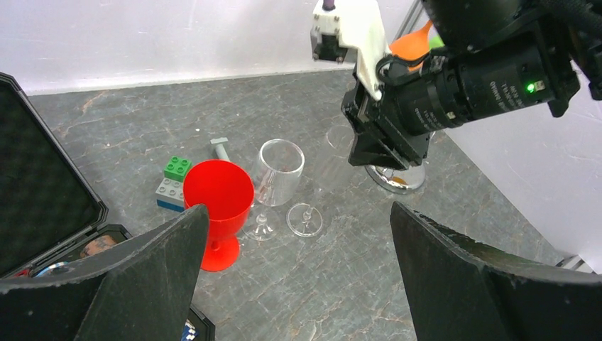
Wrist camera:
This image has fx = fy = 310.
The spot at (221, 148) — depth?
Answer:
57.1 cm
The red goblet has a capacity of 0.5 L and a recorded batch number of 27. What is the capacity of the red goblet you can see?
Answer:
The red goblet has a capacity of 0.5 L.
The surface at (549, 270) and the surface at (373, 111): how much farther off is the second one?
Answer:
17.6 cm
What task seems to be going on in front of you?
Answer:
Handling drinkware on a table
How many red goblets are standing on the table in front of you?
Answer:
There is one red goblet on the table.
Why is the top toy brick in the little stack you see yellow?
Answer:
The top toy brick isn't yellow; it is green.
